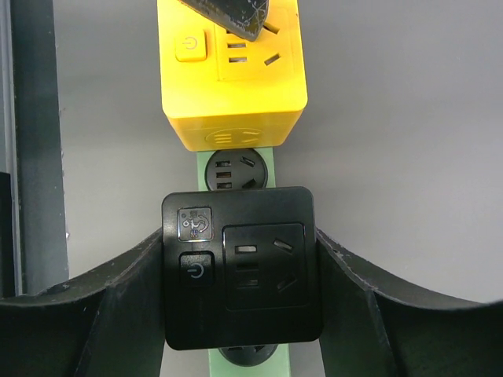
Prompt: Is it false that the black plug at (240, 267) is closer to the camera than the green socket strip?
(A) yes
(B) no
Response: B

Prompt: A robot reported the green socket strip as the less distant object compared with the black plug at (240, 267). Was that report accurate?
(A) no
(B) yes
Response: A

